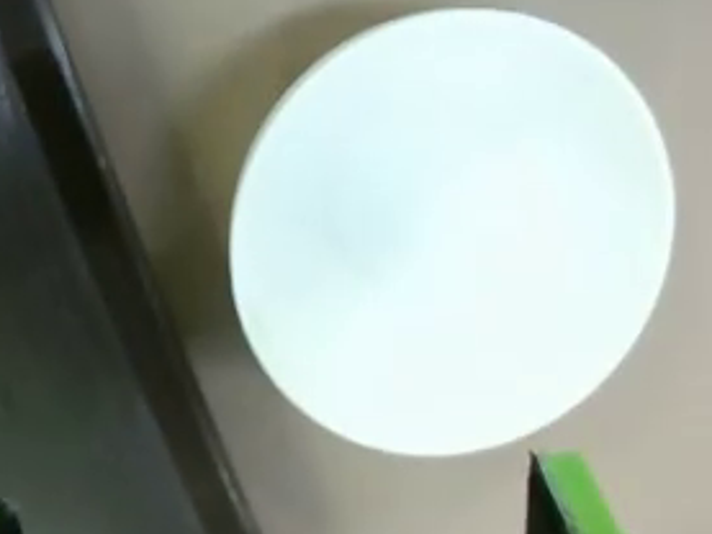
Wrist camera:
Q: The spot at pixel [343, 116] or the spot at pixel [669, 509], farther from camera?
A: The spot at pixel [669, 509]
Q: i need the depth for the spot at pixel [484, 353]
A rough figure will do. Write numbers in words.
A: Twenty-three centimetres
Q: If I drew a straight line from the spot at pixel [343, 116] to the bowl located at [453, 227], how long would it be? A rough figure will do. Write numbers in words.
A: Four centimetres
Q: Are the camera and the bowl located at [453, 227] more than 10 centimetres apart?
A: Yes
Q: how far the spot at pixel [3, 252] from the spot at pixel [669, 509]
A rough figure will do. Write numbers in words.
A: Twenty-five centimetres
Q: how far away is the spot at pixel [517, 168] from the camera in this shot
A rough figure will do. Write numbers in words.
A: Twenty-two centimetres
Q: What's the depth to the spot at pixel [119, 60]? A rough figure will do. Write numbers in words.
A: Twenty-four centimetres
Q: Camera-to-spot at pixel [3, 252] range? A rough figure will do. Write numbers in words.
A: Twenty-four centimetres
